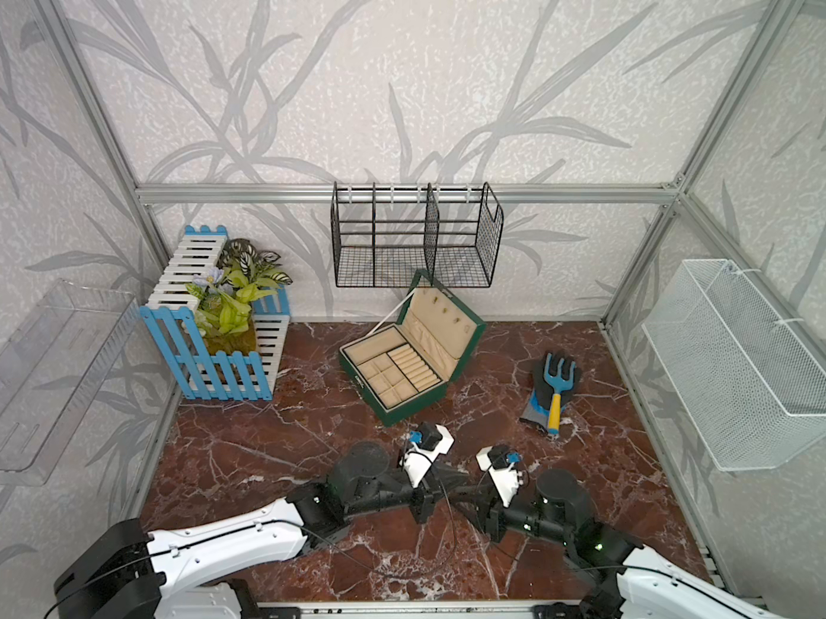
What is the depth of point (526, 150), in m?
0.92
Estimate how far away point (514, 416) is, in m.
1.03
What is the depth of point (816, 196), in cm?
68.7
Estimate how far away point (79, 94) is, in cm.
78.8
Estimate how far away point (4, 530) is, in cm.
66.1
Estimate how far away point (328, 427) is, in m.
1.01
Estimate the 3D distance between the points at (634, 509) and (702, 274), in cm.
48.4
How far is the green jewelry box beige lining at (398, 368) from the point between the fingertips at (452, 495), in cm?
36.2
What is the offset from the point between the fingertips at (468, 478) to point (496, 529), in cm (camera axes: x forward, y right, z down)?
-0.2, 4.3, 8.0
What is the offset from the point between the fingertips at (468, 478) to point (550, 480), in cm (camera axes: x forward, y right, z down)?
-5.4, 10.9, -1.3
